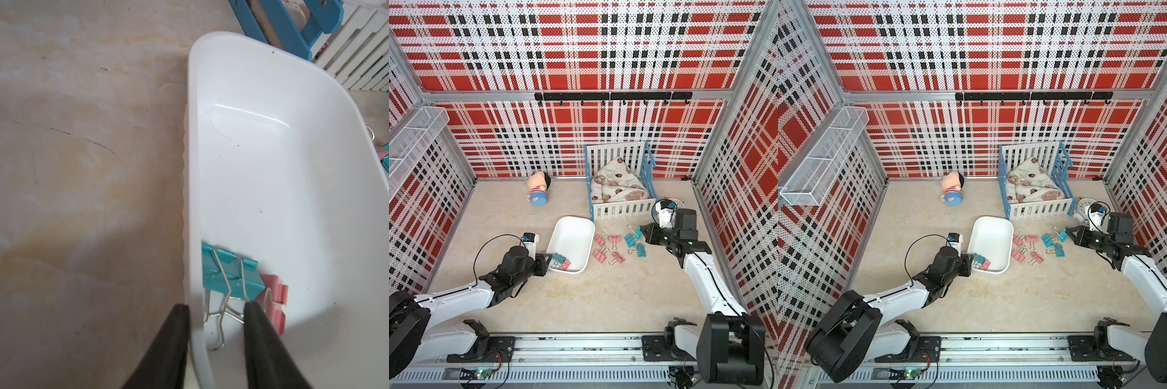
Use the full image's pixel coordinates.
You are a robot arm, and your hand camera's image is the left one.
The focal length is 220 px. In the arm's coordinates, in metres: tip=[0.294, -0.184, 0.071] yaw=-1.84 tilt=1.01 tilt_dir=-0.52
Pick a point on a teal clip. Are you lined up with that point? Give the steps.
Teal clip: at (223, 272)
Going straight down, the gripper lands at: (181, 315)
Offset right in the image ≈ 0.024 m
Offset up in the image ≈ 0.024 m
Image right, in the arm's axes = (cos(yaw), sin(yaw)) = (cos(-1.84), sin(-1.84)) = (-0.266, -0.964)
Image up, in the arm's axes = (-sin(yaw), cos(yaw)) = (0.964, -0.266)
Move = offset right · image right + offset up · image up = 0.024 · (-0.266, -0.964) + 0.024 · (0.964, -0.266) = (0.017, -0.030) m
Goal = tip + move = (0.294, -0.184) + (0.017, -0.030) = (0.311, -0.214) m
Length of the move = √(0.017² + (-0.030)²) = 0.034 m
Lined up (within 0.02 m)? 0.034 ≥ 0.02, so no
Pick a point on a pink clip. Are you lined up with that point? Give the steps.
Pink clip: at (276, 297)
Going straight down, the gripper lands at: (181, 315)
Offset right in the image ≈ 0.065 m
Offset up in the image ≈ 0.010 m
Image right, in the arm's axes = (cos(yaw), sin(yaw)) = (cos(-1.84), sin(-1.84)) = (-0.266, -0.964)
Image up, in the arm's axes = (-sin(yaw), cos(yaw)) = (0.964, -0.266)
Move = offset right · image right + offset up · image up = 0.065 · (-0.266, -0.964) + 0.010 · (0.964, -0.266) = (-0.008, -0.065) m
Goal = tip + move = (0.294, -0.184) + (-0.008, -0.065) = (0.286, -0.249) m
Length of the move = √((-0.008)² + (-0.065)²) = 0.065 m
Lined up (within 0.02 m)? 0.065 ≥ 0.02, so no
